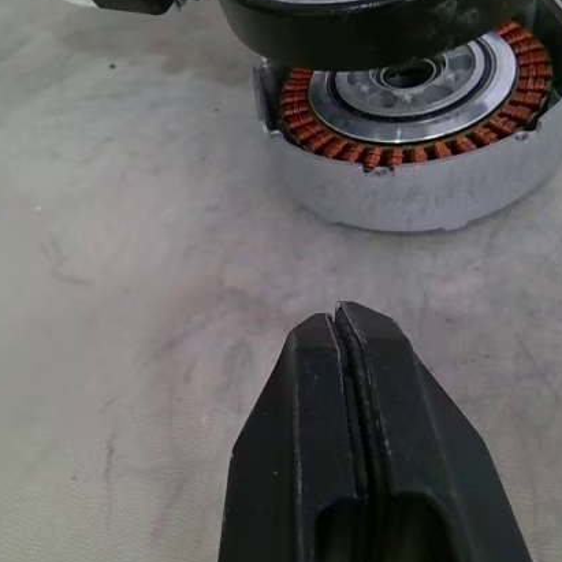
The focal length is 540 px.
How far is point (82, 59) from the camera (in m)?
0.264
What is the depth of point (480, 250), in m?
0.147
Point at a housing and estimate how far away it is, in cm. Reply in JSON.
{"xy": [430, 193], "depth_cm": 13.8}
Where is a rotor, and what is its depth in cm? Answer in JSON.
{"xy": [389, 14], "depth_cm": 10.1}
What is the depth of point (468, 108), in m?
0.143
